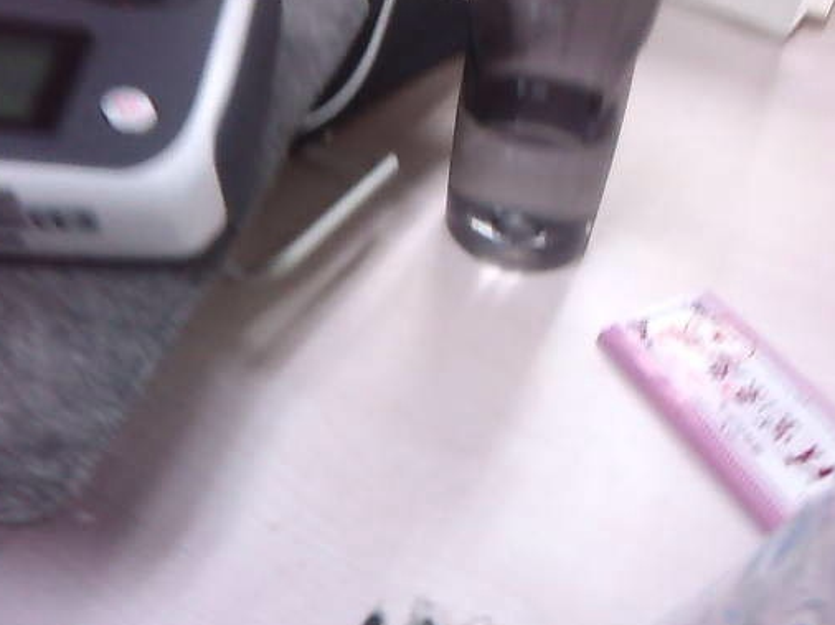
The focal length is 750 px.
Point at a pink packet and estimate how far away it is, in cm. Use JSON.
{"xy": [733, 406], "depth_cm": 28.9}
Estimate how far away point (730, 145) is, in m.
0.43
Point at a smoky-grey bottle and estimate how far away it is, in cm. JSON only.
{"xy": [545, 94], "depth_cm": 28.1}
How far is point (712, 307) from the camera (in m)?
0.33
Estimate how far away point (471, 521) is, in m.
0.25
